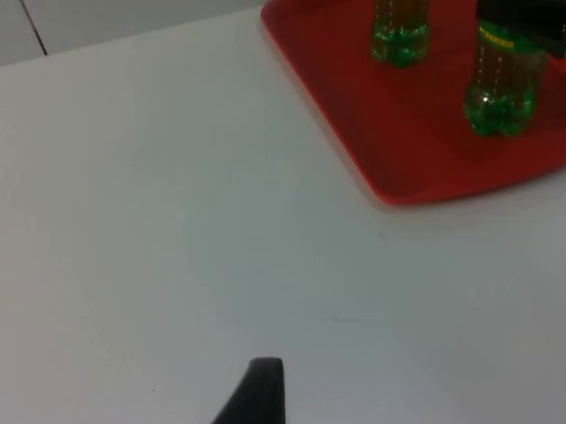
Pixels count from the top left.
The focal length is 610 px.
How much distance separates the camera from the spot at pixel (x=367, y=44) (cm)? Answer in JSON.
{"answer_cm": 68.0}

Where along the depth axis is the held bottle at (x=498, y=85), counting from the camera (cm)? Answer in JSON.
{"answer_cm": 53.4}

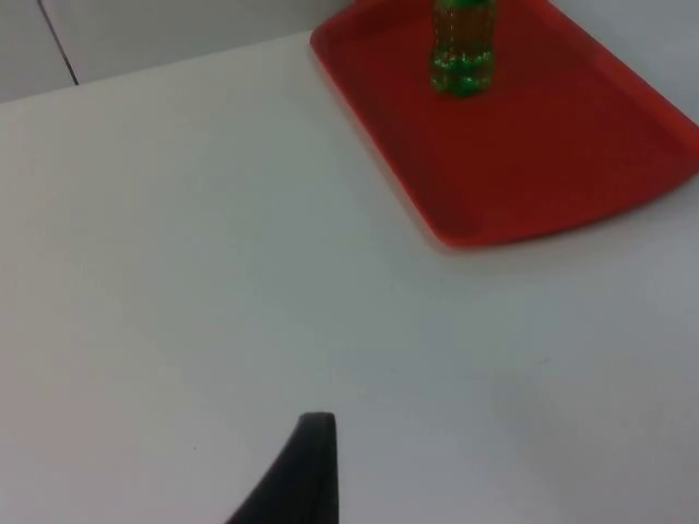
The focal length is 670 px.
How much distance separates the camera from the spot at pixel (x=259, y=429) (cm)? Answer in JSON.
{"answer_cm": 44.0}

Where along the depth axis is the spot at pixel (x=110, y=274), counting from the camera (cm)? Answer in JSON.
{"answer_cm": 53.5}

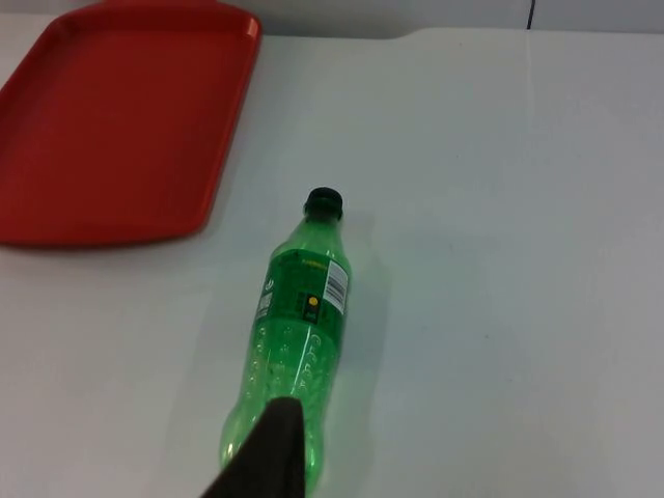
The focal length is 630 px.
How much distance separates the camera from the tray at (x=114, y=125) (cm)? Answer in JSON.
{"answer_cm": 63.8}

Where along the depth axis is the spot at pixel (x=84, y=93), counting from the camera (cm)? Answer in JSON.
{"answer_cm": 67.5}

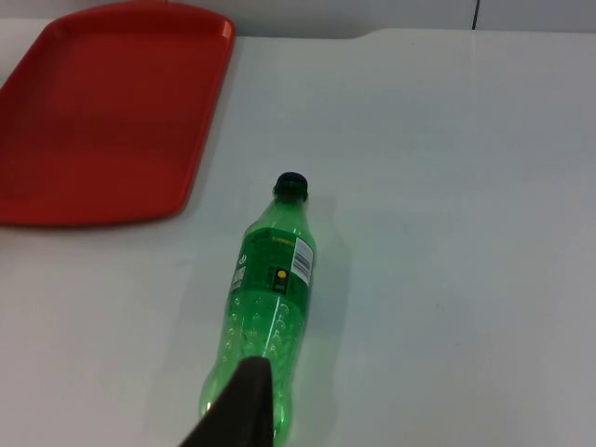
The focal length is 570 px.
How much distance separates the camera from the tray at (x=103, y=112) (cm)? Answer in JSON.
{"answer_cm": 64.7}

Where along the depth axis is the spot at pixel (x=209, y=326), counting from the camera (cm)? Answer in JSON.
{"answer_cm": 45.9}

